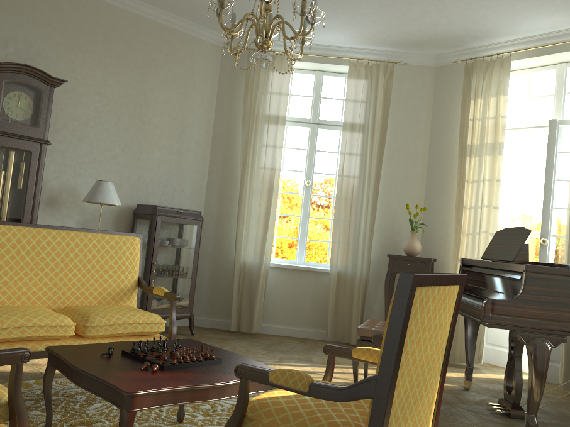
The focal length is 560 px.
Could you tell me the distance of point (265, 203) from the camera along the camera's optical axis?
6667 millimetres

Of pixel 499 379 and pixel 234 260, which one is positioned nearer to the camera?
pixel 499 379

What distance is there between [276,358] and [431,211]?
2672 mm

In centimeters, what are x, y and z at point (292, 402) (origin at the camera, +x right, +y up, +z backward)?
(3, -68, -202)

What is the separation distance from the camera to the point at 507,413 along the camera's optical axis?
424cm

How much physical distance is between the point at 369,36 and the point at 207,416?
468 centimetres

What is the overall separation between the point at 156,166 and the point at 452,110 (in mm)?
3572

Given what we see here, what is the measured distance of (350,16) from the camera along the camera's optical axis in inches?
233

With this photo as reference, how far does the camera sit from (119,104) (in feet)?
20.0

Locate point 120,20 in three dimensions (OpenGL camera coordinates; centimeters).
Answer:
(-180, 211, -608)

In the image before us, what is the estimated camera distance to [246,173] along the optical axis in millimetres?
6737

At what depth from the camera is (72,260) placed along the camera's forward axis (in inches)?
152

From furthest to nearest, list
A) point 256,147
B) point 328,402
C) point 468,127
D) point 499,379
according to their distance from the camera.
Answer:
1. point 256,147
2. point 468,127
3. point 499,379
4. point 328,402

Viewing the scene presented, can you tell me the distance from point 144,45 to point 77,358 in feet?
14.8

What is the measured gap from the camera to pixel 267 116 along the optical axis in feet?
22.2

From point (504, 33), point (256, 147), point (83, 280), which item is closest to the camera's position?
point (83, 280)

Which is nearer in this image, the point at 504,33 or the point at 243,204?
the point at 504,33

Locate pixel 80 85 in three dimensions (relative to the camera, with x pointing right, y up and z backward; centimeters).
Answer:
(-213, 134, -581)

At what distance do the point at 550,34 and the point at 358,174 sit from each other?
2.52 m

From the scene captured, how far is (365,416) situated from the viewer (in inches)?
77.2

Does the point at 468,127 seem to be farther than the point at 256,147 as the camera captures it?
No

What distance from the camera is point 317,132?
23.7 ft

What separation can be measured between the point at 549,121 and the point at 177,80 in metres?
4.15
